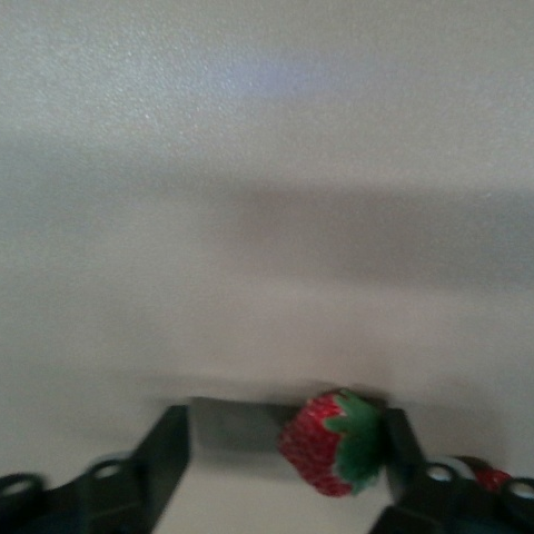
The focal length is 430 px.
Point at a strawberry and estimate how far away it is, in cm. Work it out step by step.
Position in the image: (333, 439)
Opposite edges: (304, 408), (375, 479)
Apparent size = sqrt((375 - 304)**2 + (479 - 408)**2) = 100 px
Actual size ~ 3.3 cm
Distance = focal length * actual size / apparent size = 430 * 3.3 / 100 = 14.2 cm
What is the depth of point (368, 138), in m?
0.13
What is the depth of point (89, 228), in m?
0.14
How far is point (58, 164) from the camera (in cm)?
13.3
